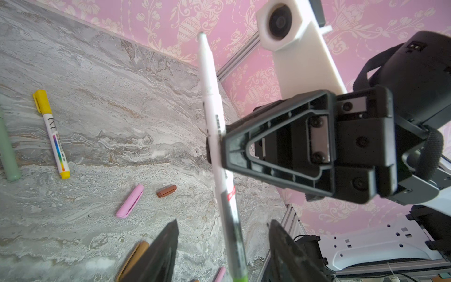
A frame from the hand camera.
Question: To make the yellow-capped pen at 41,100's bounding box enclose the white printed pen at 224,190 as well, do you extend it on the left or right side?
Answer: right

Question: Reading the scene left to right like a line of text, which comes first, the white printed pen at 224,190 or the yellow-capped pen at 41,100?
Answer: the yellow-capped pen

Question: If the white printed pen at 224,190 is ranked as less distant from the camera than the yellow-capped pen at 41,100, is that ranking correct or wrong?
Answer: correct

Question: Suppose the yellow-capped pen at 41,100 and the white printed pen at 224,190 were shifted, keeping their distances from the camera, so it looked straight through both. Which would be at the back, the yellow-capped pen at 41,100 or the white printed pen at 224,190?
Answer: the yellow-capped pen

